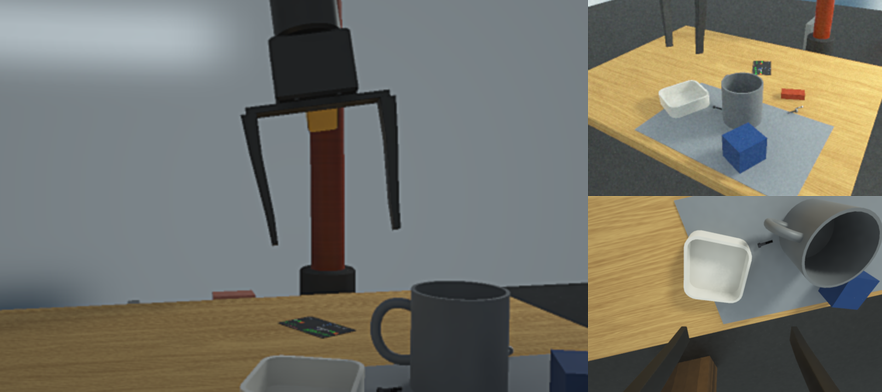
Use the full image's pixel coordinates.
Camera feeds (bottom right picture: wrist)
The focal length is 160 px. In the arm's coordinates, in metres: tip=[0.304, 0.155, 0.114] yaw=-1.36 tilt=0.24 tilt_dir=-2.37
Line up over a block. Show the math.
Block: at (850, 292)
Spot straight below the gripper: (733, 267)
Error right in the picture ≈ 0.182 m
Error up in the picture ≈ -0.032 m
Picture right, in the arm's axes = (cos(yaw), sin(yaw)) = (cos(-1.36), sin(-1.36)) = (0.209, -0.978)
Picture up, in the arm's axes = (-sin(yaw), cos(yaw)) = (0.978, 0.209)
Move = error right · picture right + error up · picture up = 0.182 · (0.209, -0.978) + (-0.032) · (0.978, 0.209) = (0.007, -0.185) m
Target = tip + move = (0.304, 0.155) + (0.007, -0.185) = (0.311, -0.030) m
Distance to move = √(0.007² + (-0.185)²) = 0.185 m
Lined up before moving (within 0.02 m)? 0.185 ≥ 0.02, so no
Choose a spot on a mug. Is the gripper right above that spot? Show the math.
Mug: at (831, 243)
Spot straight below the gripper: (733, 267)
Error right in the picture ≈ 0.151 m
Error up in the picture ≈ 0.034 m
Picture right, in the arm's axes = (cos(yaw), sin(yaw)) = (cos(-1.36), sin(-1.36)) = (0.209, -0.978)
Picture up, in the arm's axes = (-sin(yaw), cos(yaw)) = (0.978, 0.209)
Move = error right · picture right + error up · picture up = 0.151 · (0.209, -0.978) + 0.034 · (0.978, 0.209) = (0.065, -0.141) m
Target = tip + move = (0.304, 0.155) + (0.065, -0.141) = (0.369, 0.014) m
Distance to move = √(0.065² + (-0.141)²) = 0.155 m
Lined up (within 0.02 m)? 0.155 ≥ 0.02, so no
